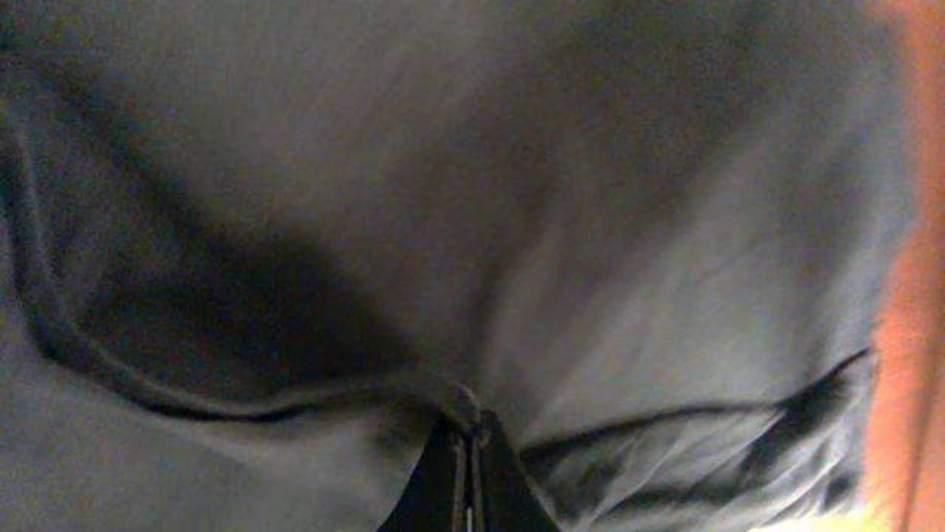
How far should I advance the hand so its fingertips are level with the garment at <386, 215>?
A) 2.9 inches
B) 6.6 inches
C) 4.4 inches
A)
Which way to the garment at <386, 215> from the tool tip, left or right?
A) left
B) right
A)
